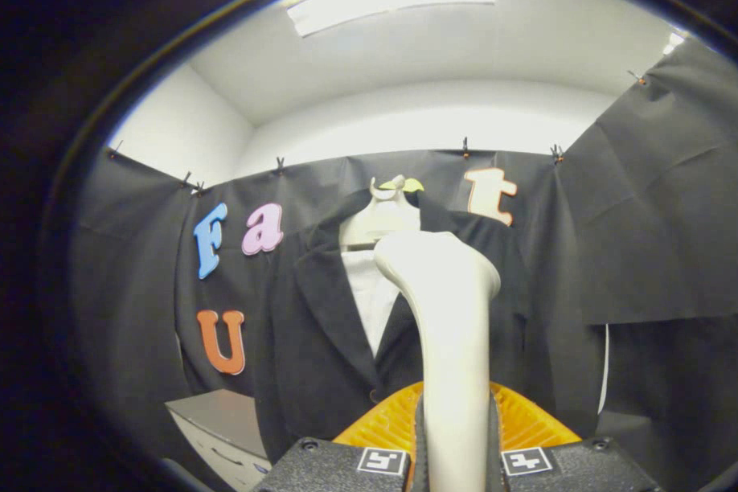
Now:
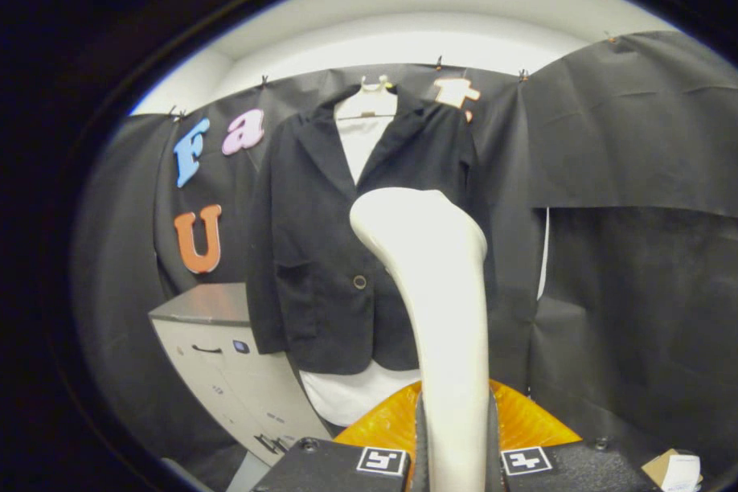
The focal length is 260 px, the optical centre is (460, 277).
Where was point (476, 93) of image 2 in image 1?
[512, 186]
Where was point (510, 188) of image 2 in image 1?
[564, 299]
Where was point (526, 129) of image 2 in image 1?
[572, 225]
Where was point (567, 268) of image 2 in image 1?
[634, 384]
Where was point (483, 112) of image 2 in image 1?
[523, 211]
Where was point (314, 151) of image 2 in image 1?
[315, 302]
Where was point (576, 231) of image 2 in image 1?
[642, 344]
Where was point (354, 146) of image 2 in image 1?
[368, 298]
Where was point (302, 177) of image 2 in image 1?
[304, 337]
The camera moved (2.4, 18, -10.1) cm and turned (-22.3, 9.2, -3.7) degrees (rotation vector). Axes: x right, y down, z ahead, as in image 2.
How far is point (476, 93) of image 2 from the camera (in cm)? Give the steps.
Match in image 1: (512, 186)
Lens distortion: too large to triangulate
Estimated depth ≈ 82.0 cm
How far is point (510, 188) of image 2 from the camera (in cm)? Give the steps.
Match in image 1: (564, 299)
Lens distortion: too large to triangulate
Estimated depth ≈ 98.8 cm
